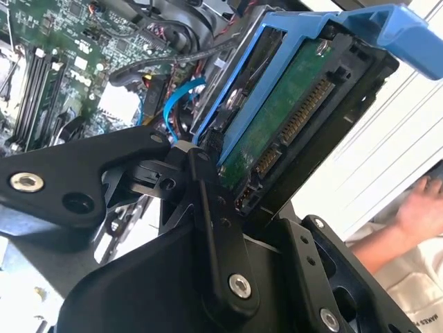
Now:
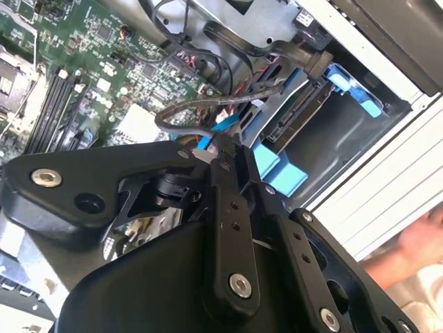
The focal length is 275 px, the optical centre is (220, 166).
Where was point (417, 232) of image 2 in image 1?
[414, 205]
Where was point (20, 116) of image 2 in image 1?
[6, 99]
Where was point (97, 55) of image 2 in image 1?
[72, 33]
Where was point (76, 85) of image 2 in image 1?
[53, 63]
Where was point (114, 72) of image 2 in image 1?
[89, 49]
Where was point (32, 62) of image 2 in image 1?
[9, 43]
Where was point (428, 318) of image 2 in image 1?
[428, 287]
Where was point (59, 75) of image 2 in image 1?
[36, 54]
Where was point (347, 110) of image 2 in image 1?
hidden
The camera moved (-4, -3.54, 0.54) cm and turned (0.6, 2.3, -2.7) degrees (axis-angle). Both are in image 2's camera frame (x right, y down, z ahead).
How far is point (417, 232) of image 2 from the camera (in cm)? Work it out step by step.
Same point in image 1: (414, 205)
Lens distortion: small
With the camera's turn undone = (414, 205) rotated by (-0.6, -2.3, 2.7) degrees = (396, 215)
Parallax in x = 396 − 417 = -21 px
Pixels from centre = 396 − 220 = 176 px
Depth = (focal length × move right − pixels from centre × move ahead) / parallax = (275 × (-4) − 176 × 0.54) / (-21) = (-1100 − 95.04) / (-21) = -1195.04 / (-21) = 56.9 cm
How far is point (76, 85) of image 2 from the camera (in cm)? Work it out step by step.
Same point in image 1: (53, 63)
Lens distortion: small
With the camera's turn undone = (53, 63) rotated by (-0.6, -2.3, 2.7) degrees = (43, 56)
Parallax in x = 43 − 76 = -33 px
Pixels from centre = 43 − 220 = -177 px
Depth = (focal length × move right − pixels from centre × move ahead) / parallax = (275 × (-4) − (-177) × 0.54) / (-33) = (-1100 − (-95.58)) / (-33) = -1004.42 / (-33) = 30.4 cm
